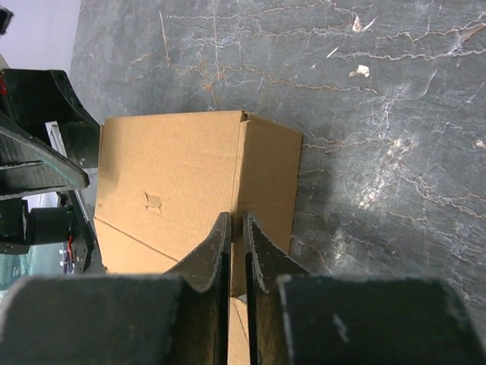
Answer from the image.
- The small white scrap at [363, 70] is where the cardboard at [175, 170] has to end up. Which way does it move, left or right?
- Right
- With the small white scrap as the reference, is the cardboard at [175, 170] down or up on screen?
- Down
